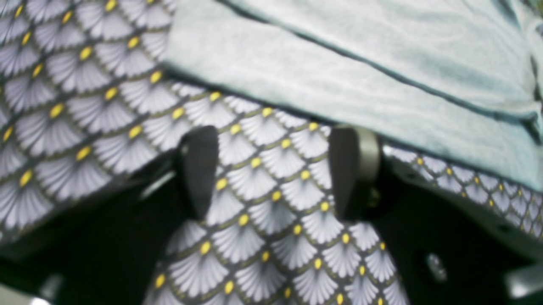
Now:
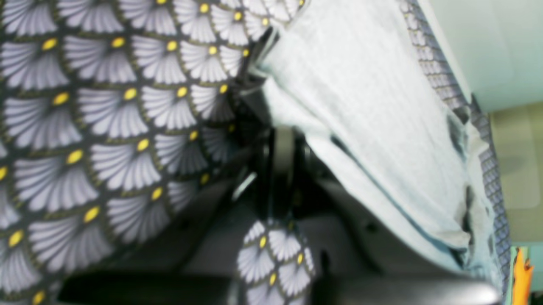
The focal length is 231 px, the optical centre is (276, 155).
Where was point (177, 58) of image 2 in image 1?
[93, 63]
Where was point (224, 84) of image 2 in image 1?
[151, 72]
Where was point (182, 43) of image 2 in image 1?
[94, 46]
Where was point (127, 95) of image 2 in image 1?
[50, 115]
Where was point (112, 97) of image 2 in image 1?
[36, 121]
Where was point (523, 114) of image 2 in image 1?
out of view
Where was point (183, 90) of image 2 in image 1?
[107, 91]
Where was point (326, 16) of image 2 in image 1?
out of view
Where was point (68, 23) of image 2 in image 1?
out of view
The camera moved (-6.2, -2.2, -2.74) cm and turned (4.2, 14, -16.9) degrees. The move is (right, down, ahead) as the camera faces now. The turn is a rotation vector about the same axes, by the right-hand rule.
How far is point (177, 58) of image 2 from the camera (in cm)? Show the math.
Same point in image 1: (93, 63)
Lens distortion: small
Corrected for the turn = (93, 63) rotated by (-4.2, -14, 16.9) degrees = (33, -6)
Disparity in x = 33 - 177 = -144 px
Pixels from centre = 33 - 276 = -243 px
Depth = (focal length × move right - pixels from centre × move ahead) / disparity = (231 × (-6.2) - (-243) × (-2.74)) / (-144) = (-1432.2 - 665.82) / (-144) = -2098.02 / (-144) = 14.6 cm
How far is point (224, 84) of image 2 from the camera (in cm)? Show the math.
Same point in image 1: (151, 72)
Lens distortion: small
Corrected for the turn = (151, 72) rotated by (-4.2, -14, 16.9) degrees = (106, 33)
Disparity in x = 106 - 224 = -118 px
Pixels from centre = 106 - 276 = -170 px
Depth = (focal length × move right - pixels from centre × move ahead) / disparity = (231 × (-6.2) - (-170) × (-2.74)) / (-118) = (-1432.2 - 465.8) / (-118) = -1898 / (-118) = 16.1 cm
